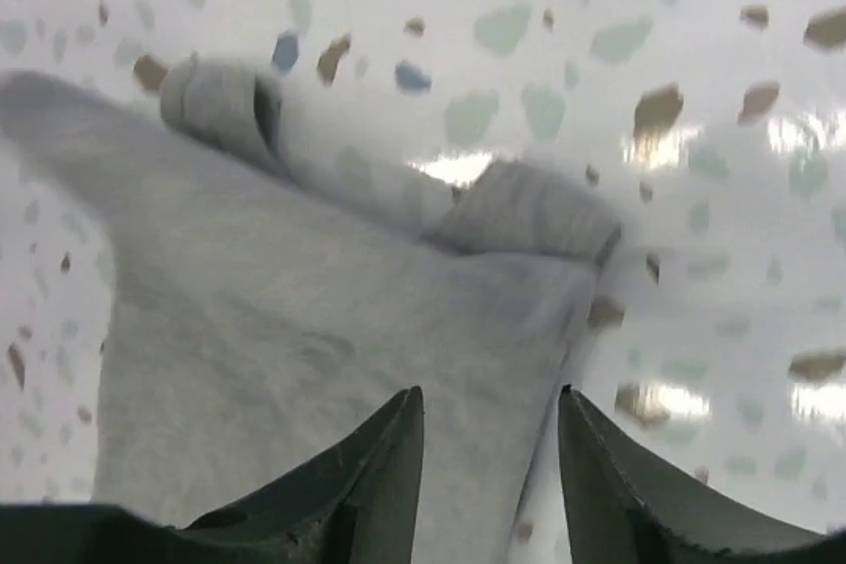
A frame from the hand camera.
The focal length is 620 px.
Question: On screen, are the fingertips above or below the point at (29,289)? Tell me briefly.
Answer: The fingertips appear below the point at (29,289) in the picture.

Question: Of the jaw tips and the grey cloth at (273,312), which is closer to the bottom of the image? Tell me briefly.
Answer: The jaw tips are nearer the bottom of the image than the grey cloth at (273,312).

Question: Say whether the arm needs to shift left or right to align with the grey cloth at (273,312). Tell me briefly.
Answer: Easy: left.

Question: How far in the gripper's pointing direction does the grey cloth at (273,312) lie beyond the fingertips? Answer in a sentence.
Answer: It's 8.9 centimetres.

